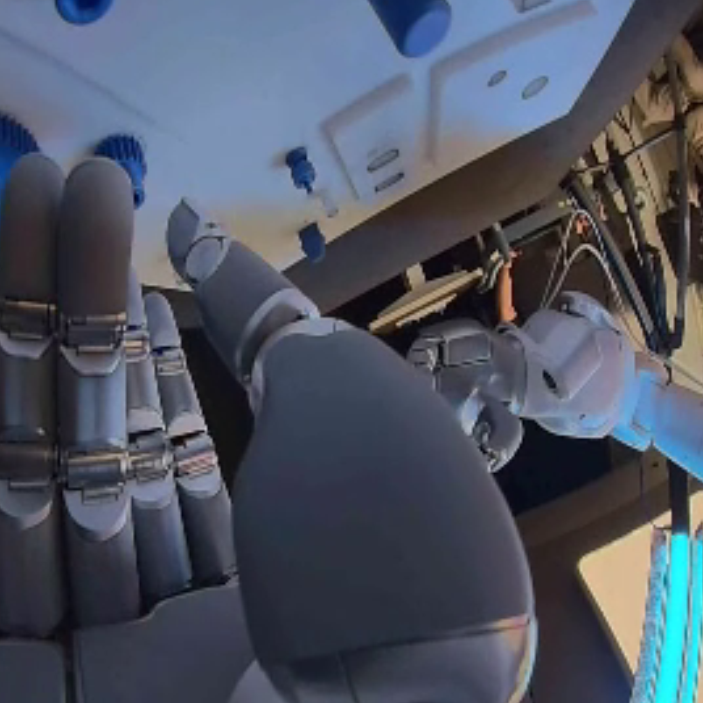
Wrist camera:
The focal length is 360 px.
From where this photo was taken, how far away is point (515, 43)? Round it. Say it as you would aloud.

seventeen centimetres

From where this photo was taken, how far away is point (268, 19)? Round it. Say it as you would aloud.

ten centimetres

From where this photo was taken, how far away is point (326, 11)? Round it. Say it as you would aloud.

eleven centimetres

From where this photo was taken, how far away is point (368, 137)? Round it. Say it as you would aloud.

twenty centimetres

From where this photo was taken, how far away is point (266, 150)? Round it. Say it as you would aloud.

seventeen centimetres

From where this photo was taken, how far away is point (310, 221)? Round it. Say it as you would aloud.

twenty-nine centimetres

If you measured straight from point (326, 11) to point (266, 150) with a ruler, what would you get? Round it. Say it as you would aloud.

eight centimetres

